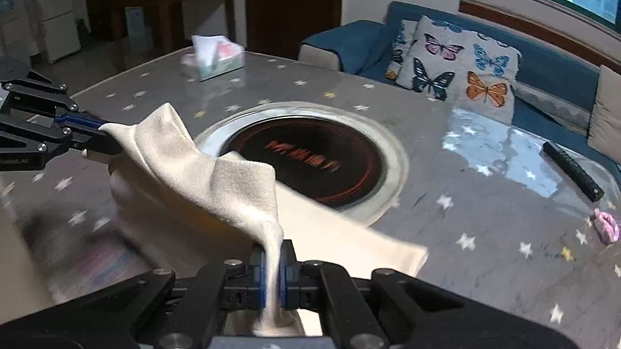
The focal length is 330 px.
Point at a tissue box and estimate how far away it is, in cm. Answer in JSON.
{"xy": [212, 57], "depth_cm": 70.5}
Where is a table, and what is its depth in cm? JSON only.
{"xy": [468, 181], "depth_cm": 41.5}
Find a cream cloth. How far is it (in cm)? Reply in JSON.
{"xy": [201, 172], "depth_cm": 17.3}
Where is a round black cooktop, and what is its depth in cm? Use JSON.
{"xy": [306, 168], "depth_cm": 45.6}
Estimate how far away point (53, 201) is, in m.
0.40
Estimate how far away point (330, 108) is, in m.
0.60
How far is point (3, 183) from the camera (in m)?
0.43
